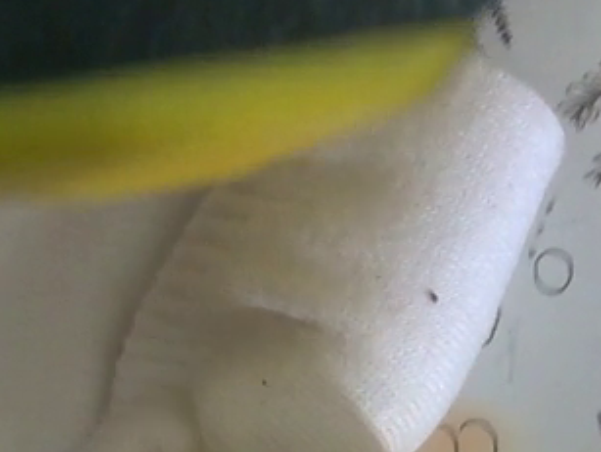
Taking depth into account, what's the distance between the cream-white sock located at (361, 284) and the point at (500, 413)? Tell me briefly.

4.2 cm or so.

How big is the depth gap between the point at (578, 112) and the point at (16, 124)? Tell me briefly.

Roughly 8.2 cm farther from the camera.

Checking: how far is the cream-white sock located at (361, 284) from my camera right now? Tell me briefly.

Looks like 8.2 cm.

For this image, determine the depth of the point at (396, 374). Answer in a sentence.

The depth is 8.0 cm.

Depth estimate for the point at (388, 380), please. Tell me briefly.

Depth: 7.9 cm.

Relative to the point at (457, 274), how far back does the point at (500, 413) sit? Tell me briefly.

Around 2.7 cm deeper.

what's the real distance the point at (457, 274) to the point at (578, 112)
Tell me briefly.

Just about 4.8 cm.

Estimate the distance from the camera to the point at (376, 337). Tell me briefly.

About 8.0 cm from the camera.

